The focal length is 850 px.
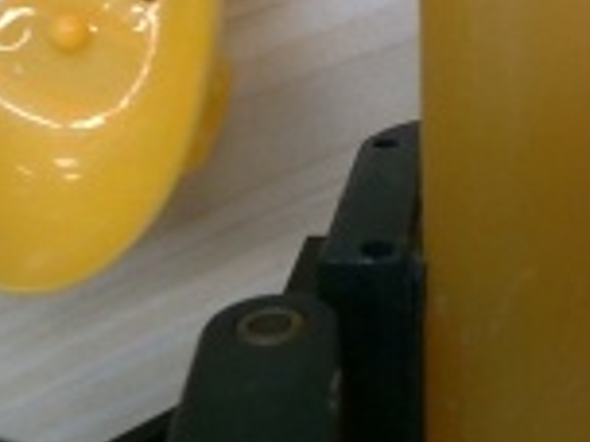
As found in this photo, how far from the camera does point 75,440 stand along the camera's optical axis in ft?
0.730

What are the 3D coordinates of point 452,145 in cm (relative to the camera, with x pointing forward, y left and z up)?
(6.7, -1.3, 0.6)

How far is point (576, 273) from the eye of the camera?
0.065 meters

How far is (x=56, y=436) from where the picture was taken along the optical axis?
22.3 cm

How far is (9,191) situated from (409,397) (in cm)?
11.4

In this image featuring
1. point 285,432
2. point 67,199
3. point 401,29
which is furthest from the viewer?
point 401,29

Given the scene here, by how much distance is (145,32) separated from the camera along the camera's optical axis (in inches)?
7.08

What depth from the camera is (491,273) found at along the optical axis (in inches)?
2.68

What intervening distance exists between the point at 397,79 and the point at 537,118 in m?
0.143

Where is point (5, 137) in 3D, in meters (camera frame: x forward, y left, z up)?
(0.180, 0.054, 0.017)

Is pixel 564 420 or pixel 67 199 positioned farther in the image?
pixel 67 199

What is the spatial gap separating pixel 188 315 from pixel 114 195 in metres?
0.057

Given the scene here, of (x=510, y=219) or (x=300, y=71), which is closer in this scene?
(x=510, y=219)

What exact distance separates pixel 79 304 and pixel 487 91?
168 mm

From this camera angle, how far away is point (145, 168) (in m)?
0.164

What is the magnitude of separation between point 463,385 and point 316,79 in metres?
0.139

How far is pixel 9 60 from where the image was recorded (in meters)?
0.185

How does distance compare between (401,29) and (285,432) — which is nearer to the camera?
(285,432)

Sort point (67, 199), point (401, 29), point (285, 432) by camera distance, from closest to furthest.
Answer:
point (285, 432)
point (67, 199)
point (401, 29)

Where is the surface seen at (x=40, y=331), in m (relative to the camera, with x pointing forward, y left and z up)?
(0.219, 0.057, -0.025)

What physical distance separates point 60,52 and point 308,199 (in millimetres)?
63

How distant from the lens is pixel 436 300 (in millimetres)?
74

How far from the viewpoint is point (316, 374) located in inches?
2.73
